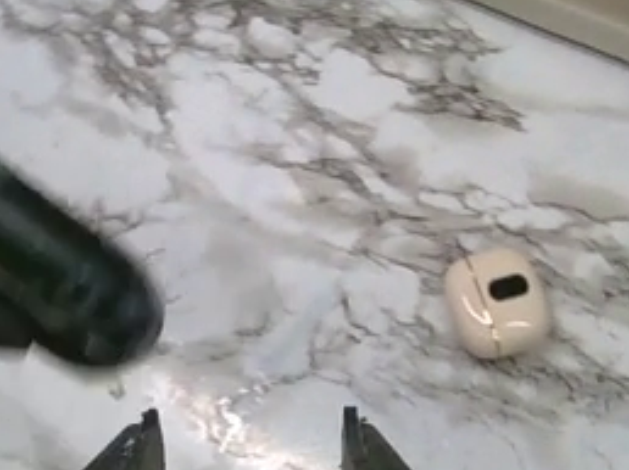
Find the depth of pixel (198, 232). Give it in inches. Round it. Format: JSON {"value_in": 21}
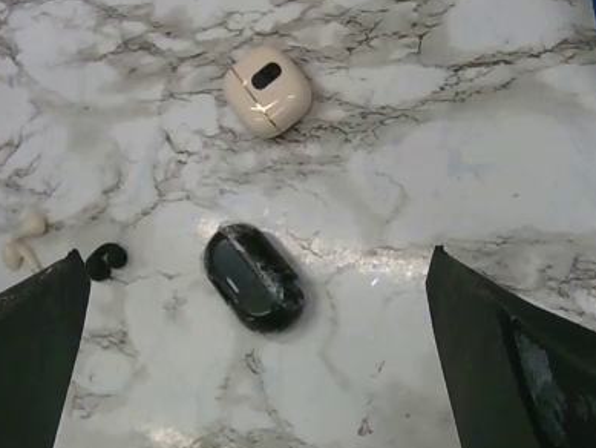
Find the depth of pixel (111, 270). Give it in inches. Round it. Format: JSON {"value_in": 15}
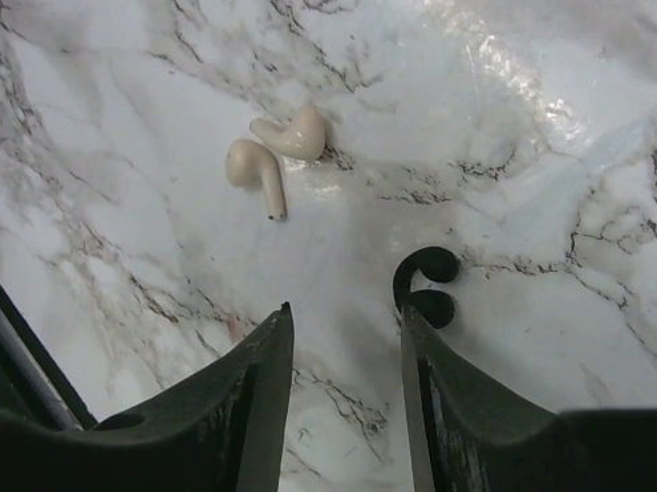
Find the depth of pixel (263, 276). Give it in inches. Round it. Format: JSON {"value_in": 8}
